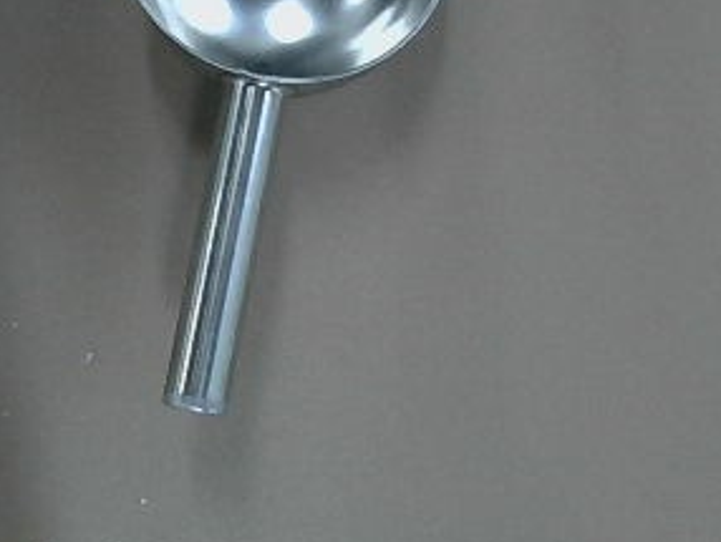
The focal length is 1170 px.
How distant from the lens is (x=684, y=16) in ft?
1.271

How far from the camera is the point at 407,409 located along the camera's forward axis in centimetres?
38.2

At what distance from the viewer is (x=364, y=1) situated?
347 millimetres

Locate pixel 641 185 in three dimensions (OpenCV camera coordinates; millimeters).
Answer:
(91, -28, 388)

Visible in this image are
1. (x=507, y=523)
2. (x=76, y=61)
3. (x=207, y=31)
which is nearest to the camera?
(x=207, y=31)

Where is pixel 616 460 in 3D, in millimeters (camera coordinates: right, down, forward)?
(83, 62, 391)

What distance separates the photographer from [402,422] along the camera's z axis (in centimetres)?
38.2

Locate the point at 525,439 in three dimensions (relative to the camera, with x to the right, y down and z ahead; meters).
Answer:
(0.053, 0.055, 0.387)

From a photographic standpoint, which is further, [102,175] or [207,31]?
[102,175]

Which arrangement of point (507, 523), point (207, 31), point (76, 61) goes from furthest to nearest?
point (507, 523) > point (76, 61) > point (207, 31)

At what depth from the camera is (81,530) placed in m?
0.371

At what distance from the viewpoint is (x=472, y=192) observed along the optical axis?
0.381 metres

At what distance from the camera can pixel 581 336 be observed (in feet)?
1.272

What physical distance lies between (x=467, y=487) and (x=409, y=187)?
100mm

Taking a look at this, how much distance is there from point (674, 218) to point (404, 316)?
94 mm

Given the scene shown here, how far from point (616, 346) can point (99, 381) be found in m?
0.168

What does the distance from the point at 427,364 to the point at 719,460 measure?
102mm

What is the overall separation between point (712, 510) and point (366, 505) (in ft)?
0.375

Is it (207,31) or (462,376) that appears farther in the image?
(462,376)

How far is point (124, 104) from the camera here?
36.6 centimetres

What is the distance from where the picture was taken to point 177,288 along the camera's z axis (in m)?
0.371

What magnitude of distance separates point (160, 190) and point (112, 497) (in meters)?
0.100
